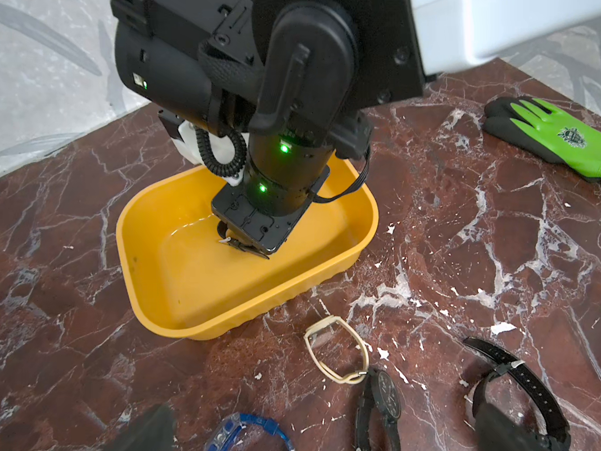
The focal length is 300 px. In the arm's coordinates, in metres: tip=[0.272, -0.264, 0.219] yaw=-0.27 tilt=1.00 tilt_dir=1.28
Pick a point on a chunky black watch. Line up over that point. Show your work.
Chunky black watch: pixel (380, 392)
Going straight down, the gripper lands at: (320, 432)
Offset right in the image ≈ 0.051 m
Offset up in the image ≈ 0.027 m
Image right, in the arm's axes = (cos(yaw), sin(yaw)) = (cos(-0.27), sin(-0.27)) = (0.964, -0.267)
Image up, in the arm's axes = (-sin(yaw), cos(yaw)) = (0.267, 0.964)
Move = offset right * image right + offset up * image up = 0.051 * (0.964, -0.267) + 0.027 * (0.267, 0.964) = (0.056, 0.012) m
New position = tip + move = (0.272, -0.264) + (0.056, 0.012) = (0.328, -0.252) m
Distance to move = sqrt(0.056^2 + 0.012^2) = 0.057 m
Lined up already (within 0.02 m)? 0.057 >= 0.02, so no
